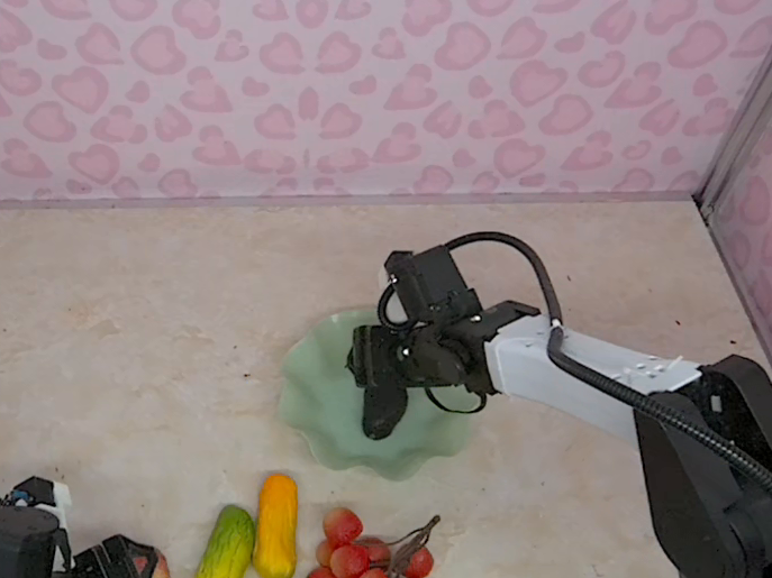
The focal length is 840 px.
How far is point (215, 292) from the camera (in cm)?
114.0
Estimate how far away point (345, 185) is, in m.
1.256
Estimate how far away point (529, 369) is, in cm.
67.7
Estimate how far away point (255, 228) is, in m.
1.214
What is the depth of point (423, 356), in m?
0.827
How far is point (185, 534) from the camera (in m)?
0.916
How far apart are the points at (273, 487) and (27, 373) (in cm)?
35.6
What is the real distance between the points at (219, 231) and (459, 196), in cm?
36.5
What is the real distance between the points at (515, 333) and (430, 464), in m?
0.315
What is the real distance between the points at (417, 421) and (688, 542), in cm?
45.2
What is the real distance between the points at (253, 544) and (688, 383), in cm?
48.3
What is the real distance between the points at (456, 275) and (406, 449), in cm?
26.1
